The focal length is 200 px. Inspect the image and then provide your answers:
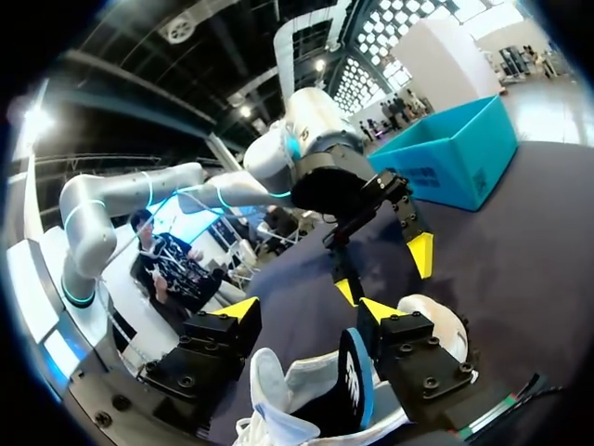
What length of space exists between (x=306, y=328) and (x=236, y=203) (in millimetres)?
342

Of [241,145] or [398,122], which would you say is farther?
[241,145]

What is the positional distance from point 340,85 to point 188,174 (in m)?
8.042

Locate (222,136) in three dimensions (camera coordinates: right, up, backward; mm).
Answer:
(-3136, 3297, -5921)

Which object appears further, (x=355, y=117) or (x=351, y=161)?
(x=355, y=117)

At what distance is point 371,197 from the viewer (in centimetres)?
20.2

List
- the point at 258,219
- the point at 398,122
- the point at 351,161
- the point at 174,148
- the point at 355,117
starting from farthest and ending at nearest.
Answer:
the point at 355,117 > the point at 398,122 > the point at 174,148 > the point at 258,219 > the point at 351,161

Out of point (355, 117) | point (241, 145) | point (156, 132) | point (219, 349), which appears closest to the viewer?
point (219, 349)

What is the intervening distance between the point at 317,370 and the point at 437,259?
244 millimetres

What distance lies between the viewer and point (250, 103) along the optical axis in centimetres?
534.7

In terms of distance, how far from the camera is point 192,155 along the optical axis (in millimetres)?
5543

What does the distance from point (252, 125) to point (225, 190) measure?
289.60 inches

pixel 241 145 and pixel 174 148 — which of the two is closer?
pixel 174 148

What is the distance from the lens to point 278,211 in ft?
8.664

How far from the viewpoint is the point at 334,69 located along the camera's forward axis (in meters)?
5.767

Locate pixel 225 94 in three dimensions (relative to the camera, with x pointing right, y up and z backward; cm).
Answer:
(-254.2, 400.9, -442.6)

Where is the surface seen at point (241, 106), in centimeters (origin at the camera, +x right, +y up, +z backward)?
(-226.1, 403.7, -527.2)

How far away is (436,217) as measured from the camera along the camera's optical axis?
340 millimetres

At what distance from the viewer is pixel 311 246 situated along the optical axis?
70.0 centimetres

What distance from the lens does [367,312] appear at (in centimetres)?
9.5

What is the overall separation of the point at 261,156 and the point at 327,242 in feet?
0.621

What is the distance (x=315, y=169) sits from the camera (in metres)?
0.179

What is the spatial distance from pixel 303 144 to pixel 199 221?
195.6 cm
